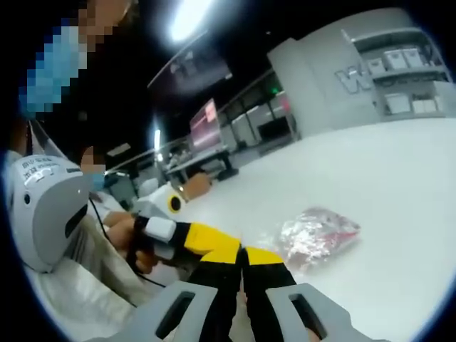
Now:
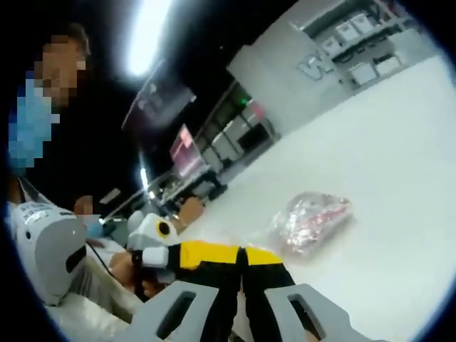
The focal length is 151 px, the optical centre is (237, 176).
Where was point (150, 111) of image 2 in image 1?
[180, 77]
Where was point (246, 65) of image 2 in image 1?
[286, 58]
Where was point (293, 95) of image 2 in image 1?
[325, 100]
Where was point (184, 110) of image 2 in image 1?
[215, 85]
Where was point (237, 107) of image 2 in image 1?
[266, 95]
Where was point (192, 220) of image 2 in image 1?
[195, 196]
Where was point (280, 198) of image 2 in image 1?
[291, 202]
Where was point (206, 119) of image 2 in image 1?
[233, 97]
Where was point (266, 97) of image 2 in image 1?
[298, 94]
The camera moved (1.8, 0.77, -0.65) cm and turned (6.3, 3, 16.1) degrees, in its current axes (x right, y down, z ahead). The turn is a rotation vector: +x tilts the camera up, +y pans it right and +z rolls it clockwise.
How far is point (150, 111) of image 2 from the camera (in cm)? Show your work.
In image 1: (180, 77)
Lens distortion: too large to triangulate
Estimated depth ≈ 69.4 cm
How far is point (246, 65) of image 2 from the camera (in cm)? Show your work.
In image 1: (286, 58)
Lens distortion: too large to triangulate
Estimated depth ≈ 256.5 cm
